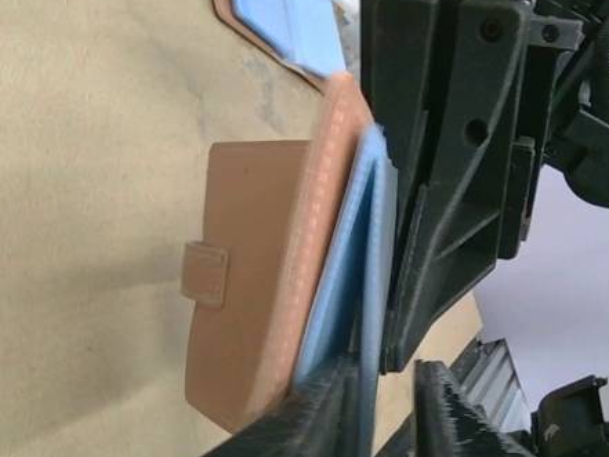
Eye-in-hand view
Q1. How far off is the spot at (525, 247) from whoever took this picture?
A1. 73.3 cm.

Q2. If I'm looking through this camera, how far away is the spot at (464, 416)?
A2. 9.6 cm.

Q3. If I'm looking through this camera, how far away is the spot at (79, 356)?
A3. 24.3 cm.

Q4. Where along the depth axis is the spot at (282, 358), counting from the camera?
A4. 12.0 cm.

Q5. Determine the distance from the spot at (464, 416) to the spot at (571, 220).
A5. 68.1 cm.

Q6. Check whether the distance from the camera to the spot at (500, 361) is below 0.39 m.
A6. No.

